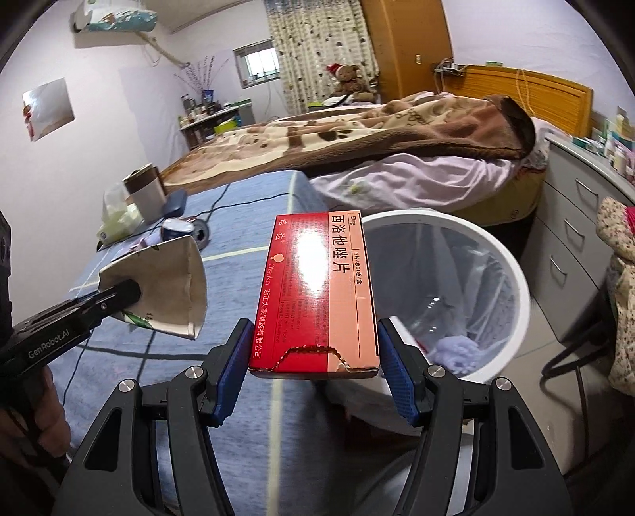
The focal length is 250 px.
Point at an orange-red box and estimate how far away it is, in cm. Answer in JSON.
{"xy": [316, 328], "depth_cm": 10.9}
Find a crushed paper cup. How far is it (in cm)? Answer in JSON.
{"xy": [168, 271], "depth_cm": 16.4}
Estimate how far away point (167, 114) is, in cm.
181.0
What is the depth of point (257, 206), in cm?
41.1
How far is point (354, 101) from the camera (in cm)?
202.3
